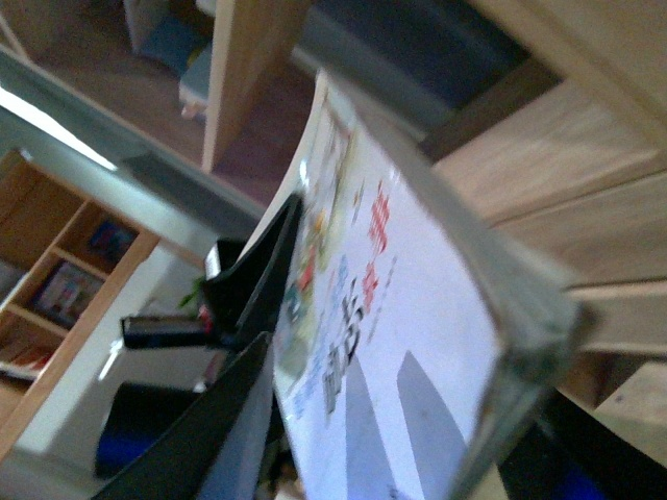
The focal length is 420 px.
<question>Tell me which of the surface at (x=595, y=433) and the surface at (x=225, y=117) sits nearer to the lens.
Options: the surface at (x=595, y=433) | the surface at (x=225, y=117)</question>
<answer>the surface at (x=595, y=433)</answer>
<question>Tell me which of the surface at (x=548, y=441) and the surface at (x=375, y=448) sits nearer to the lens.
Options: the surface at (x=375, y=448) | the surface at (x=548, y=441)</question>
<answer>the surface at (x=548, y=441)</answer>
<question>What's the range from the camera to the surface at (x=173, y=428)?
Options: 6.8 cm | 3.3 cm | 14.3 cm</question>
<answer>6.8 cm</answer>
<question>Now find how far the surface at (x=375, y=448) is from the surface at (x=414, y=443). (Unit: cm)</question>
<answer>1.6 cm</answer>
